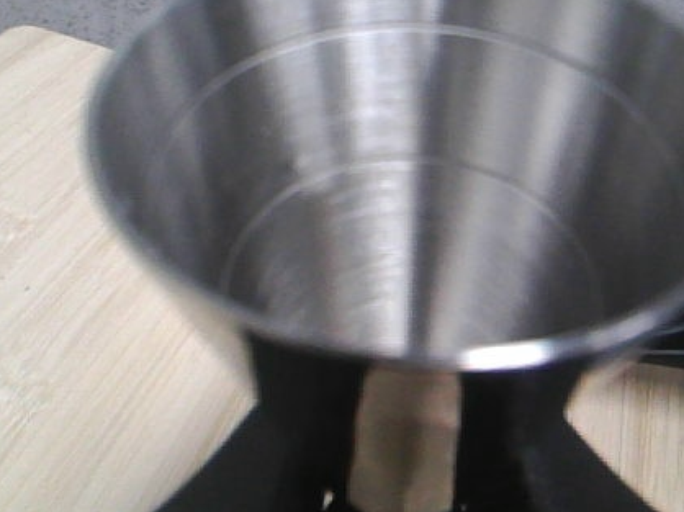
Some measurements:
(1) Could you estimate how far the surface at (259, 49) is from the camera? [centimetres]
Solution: 9.2 centimetres
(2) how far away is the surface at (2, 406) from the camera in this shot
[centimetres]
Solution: 20.5 centimetres
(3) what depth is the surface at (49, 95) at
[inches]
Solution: 11.7 inches
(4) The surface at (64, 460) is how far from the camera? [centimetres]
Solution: 19.7 centimetres
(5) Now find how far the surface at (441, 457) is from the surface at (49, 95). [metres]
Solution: 0.260 metres
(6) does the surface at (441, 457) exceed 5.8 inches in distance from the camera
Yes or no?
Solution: no
